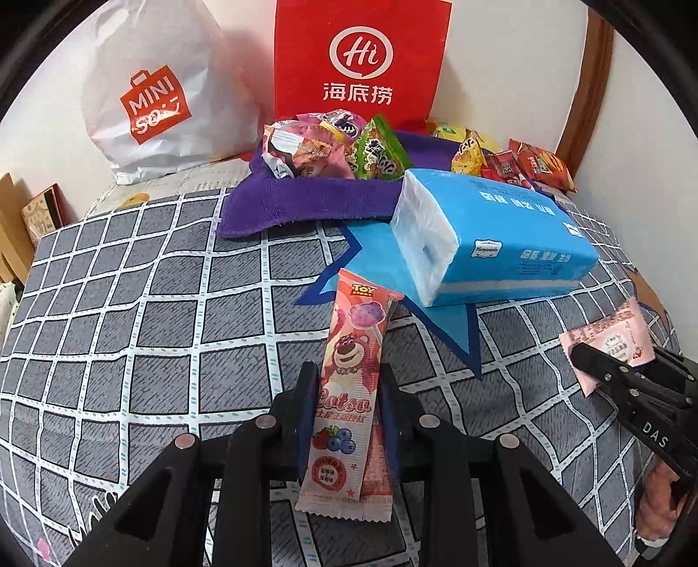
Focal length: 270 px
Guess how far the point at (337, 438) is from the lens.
Approximately 9.1 centimetres.
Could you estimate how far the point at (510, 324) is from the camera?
Approximately 15.5 centimetres.
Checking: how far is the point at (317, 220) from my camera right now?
Approximately 20.2 centimetres.
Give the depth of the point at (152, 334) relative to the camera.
Approximately 12.7 centimetres.
